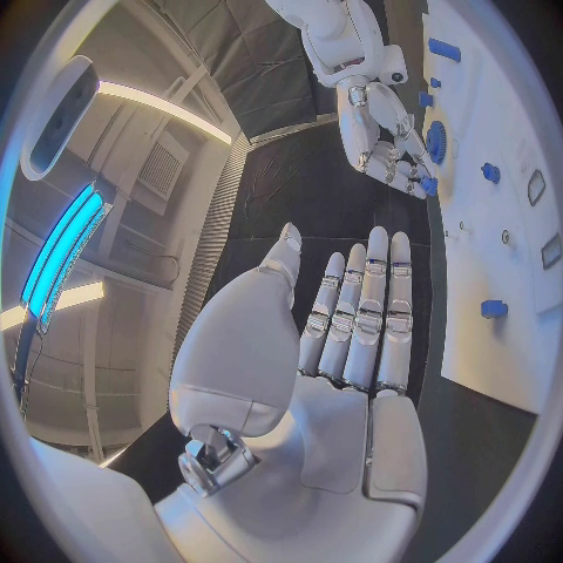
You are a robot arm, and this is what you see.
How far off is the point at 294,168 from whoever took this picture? 1.006 m
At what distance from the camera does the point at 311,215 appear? 0.841 m
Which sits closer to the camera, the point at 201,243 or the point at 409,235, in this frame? the point at 409,235
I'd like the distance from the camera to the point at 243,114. 1.031 m
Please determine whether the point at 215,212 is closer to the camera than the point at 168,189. yes
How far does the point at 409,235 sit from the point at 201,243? 1.720 m
